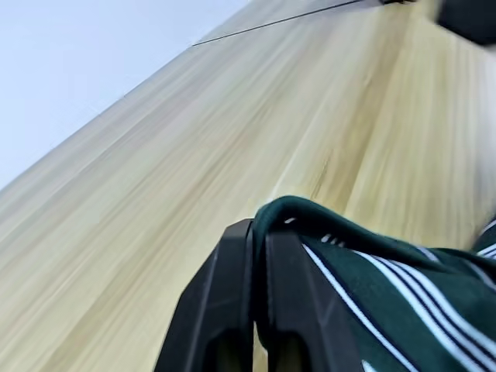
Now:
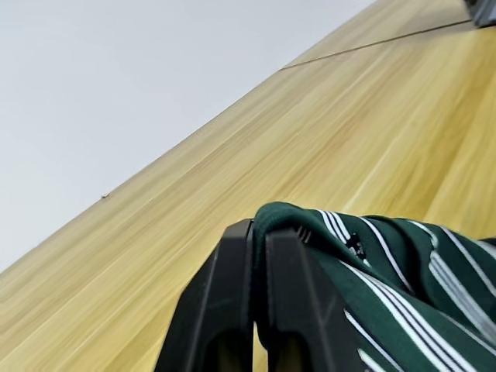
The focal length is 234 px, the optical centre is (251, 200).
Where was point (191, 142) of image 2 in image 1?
[84, 134]
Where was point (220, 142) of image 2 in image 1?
[121, 132]
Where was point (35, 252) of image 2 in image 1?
out of view
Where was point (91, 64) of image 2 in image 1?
out of view
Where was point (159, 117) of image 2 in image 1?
[32, 103]
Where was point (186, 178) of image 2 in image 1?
[75, 183]
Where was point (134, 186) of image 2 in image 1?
[6, 199]
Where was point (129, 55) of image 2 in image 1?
out of view
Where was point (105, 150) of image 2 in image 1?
out of view
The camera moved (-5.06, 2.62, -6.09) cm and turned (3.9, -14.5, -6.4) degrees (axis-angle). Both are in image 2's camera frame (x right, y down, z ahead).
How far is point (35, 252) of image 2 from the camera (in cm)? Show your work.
In image 1: out of view, so can't triangulate
Depth ≈ 62.8 cm
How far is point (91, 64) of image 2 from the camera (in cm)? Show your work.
In image 1: out of view, so can't triangulate
Depth ≈ 61.0 cm
